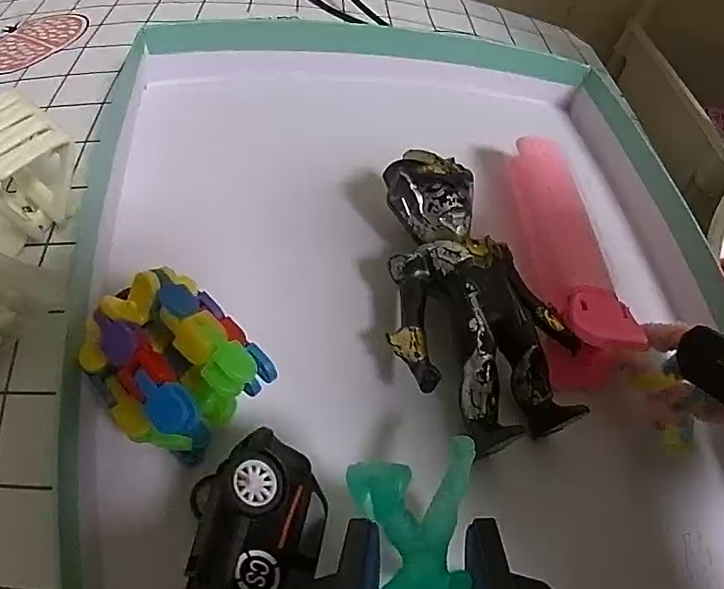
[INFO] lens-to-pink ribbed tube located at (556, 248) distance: 18 cm.
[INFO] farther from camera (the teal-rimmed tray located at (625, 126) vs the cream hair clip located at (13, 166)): The teal-rimmed tray.
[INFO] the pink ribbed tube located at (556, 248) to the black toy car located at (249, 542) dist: 14 cm.
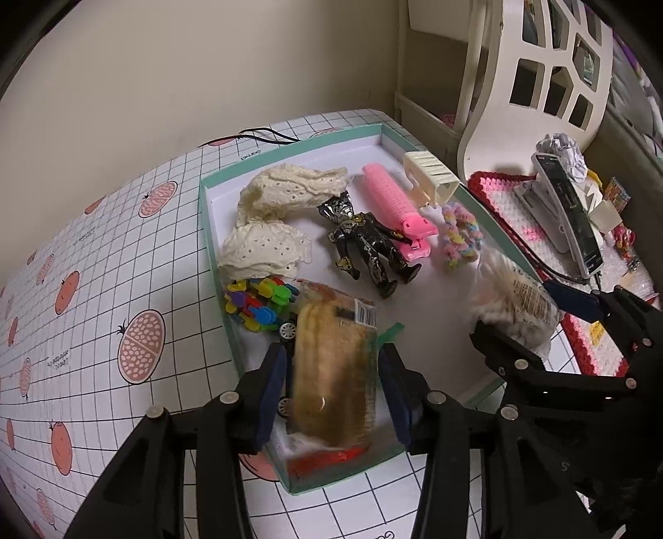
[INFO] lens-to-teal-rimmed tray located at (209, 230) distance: 20 cm.
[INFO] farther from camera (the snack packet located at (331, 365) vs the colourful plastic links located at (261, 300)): The colourful plastic links.
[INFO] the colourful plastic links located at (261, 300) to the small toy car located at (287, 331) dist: 3 cm.
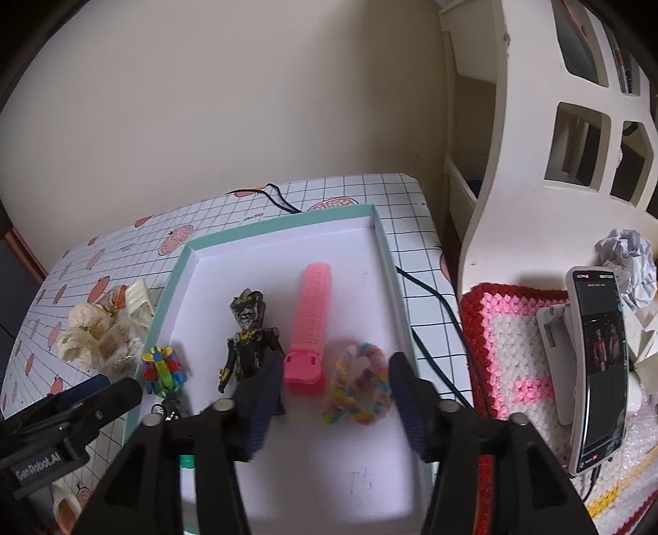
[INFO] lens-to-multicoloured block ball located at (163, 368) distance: 16 cm.
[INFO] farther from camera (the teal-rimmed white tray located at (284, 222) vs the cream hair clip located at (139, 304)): The teal-rimmed white tray.
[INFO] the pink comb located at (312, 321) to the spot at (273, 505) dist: 14 cm.
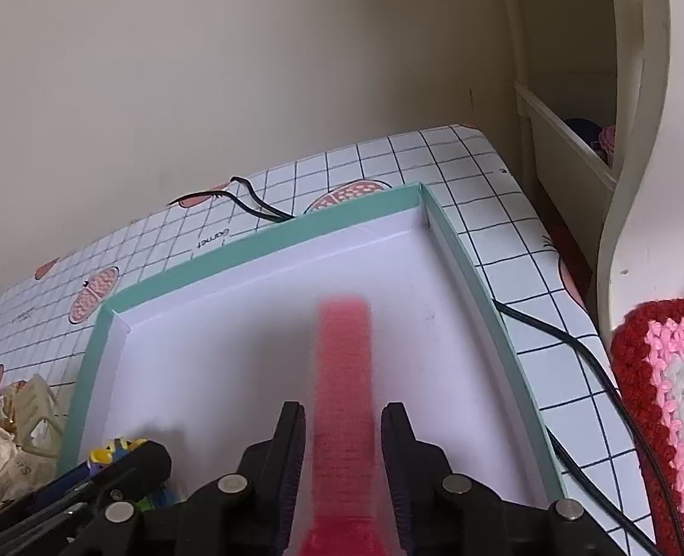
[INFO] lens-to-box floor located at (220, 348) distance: 20 cm.
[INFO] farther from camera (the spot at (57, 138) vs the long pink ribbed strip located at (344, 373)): The spot at (57, 138).
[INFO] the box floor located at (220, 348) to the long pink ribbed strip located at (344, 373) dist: 11 cm.
